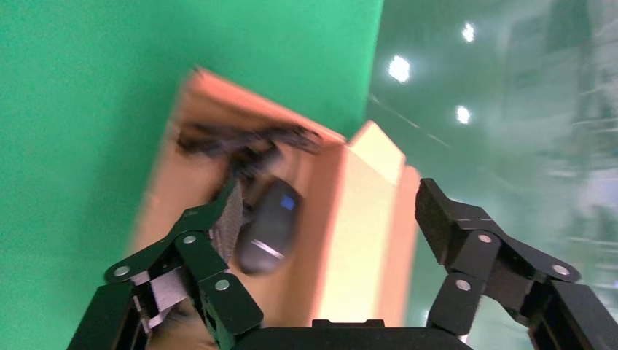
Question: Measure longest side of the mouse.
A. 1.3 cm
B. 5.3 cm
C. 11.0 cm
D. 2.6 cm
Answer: C

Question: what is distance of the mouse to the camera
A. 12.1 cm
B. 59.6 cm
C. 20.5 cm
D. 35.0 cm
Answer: D

